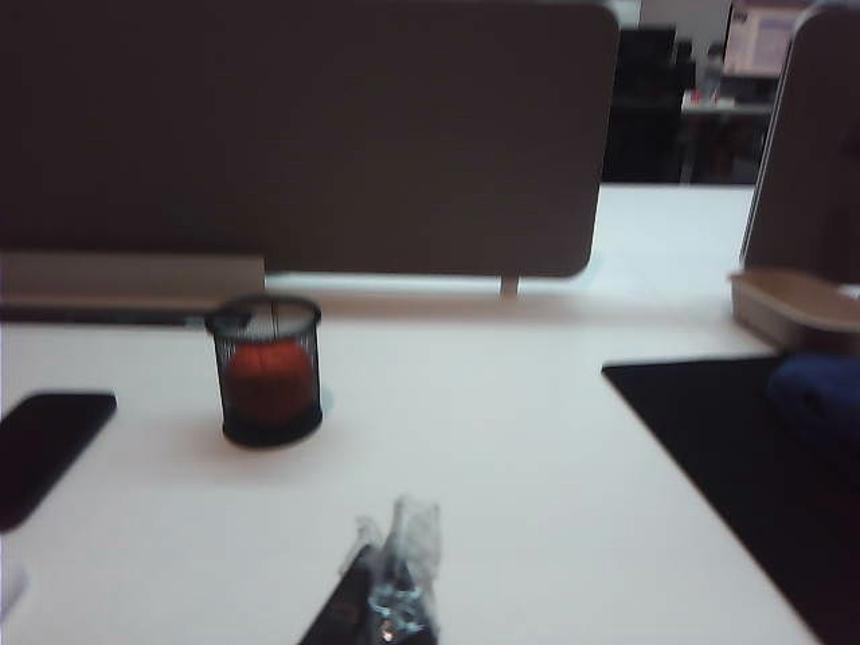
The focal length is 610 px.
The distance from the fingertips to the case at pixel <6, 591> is 15.1 inches.
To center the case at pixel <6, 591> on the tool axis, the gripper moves 9.9 inches left and 9.6 inches down.
